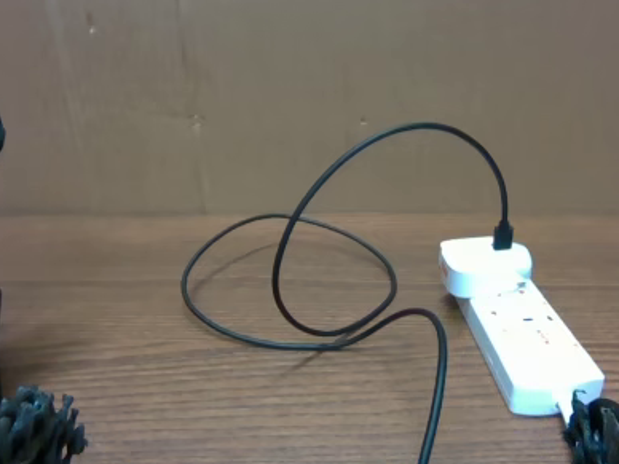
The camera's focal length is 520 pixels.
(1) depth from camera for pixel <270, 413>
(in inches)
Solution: I'd say 13.5 inches.
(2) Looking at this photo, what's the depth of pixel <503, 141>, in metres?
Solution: Somewhere near 0.580 metres.
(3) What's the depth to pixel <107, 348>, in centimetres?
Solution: The camera is 41.2 centimetres from pixel <107, 348>.
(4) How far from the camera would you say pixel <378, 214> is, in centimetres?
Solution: Pixel <378, 214> sits about 62.5 centimetres away.
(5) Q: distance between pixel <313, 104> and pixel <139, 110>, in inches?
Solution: Approximately 7.9 inches.
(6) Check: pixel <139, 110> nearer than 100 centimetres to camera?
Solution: Yes.
